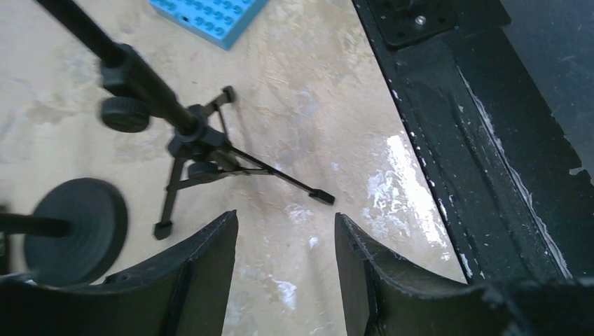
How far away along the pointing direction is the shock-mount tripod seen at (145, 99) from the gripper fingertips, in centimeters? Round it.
4
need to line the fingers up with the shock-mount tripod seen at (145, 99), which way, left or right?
left
